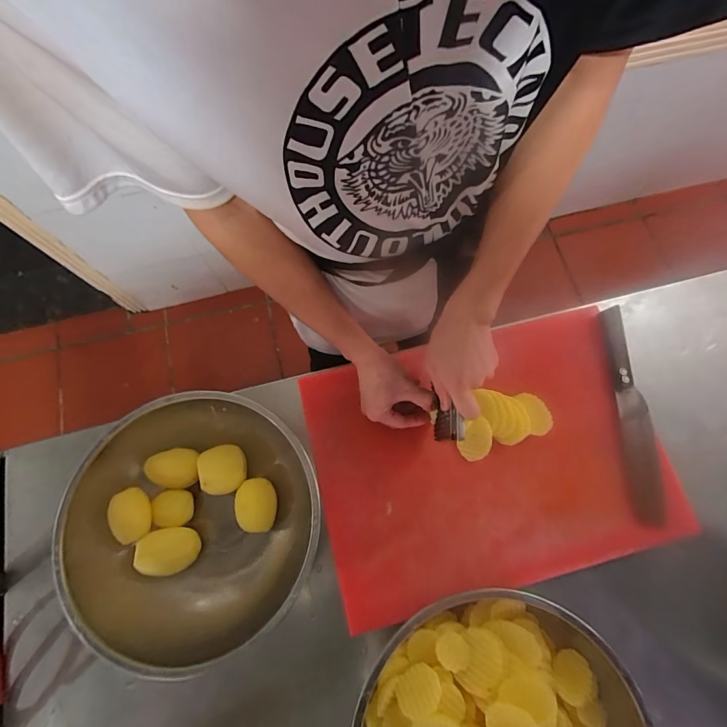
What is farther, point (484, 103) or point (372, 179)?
point (372, 179)

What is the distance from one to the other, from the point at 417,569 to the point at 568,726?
22.1 cm

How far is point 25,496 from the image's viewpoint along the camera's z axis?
0.57 meters

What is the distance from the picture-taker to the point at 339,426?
21.51 inches

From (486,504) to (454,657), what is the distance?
18.8 cm

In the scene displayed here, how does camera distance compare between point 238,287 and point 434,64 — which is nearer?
point 434,64

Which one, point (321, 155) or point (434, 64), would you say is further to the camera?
point (321, 155)

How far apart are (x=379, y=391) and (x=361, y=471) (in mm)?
125

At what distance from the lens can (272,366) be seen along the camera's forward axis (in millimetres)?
1593

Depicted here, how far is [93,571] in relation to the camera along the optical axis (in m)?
0.46

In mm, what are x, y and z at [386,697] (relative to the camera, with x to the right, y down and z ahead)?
(25, 364, 407)

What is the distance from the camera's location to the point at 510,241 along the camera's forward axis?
0.39 metres

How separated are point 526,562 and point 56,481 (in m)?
0.71

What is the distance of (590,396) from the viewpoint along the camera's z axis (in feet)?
1.86

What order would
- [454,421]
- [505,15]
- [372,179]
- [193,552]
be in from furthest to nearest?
[193,552]
[454,421]
[372,179]
[505,15]

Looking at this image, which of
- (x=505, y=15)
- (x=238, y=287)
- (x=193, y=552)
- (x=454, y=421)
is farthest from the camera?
(x=238, y=287)

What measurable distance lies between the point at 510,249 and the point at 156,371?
1778 mm

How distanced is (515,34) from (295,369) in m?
1.44

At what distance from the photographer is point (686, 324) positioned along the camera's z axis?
2.099 ft

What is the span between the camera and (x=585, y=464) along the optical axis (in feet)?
1.78

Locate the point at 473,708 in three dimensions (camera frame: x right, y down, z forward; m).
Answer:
(0.124, 0.387, 0.419)

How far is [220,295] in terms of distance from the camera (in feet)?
5.36

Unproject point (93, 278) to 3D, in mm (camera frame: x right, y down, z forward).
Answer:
(-958, -301, 1323)
